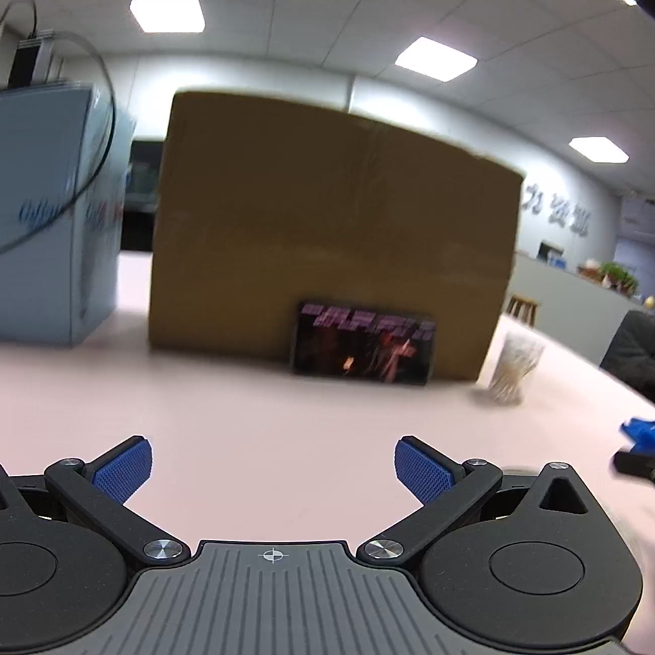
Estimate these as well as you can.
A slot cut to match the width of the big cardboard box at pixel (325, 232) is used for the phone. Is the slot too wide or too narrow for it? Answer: Too wide
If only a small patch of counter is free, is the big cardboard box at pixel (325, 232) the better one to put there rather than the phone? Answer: No
